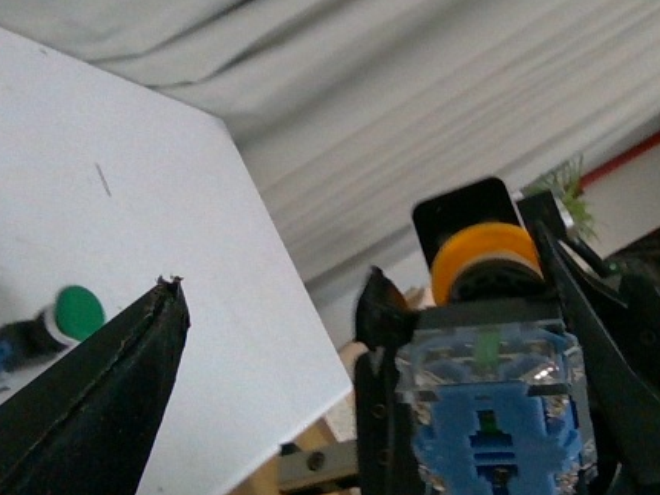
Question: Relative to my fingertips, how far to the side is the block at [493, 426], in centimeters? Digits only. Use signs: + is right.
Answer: 1.3

